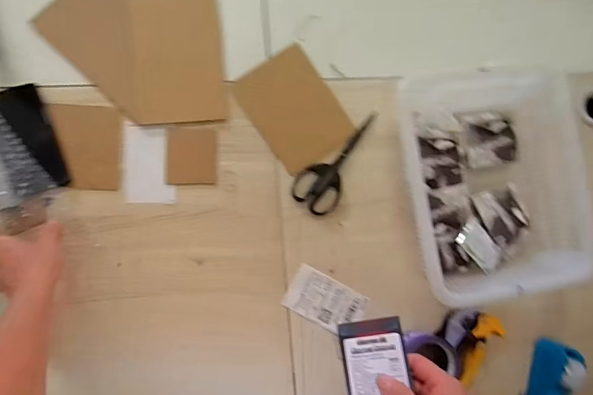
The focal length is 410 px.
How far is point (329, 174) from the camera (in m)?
0.677
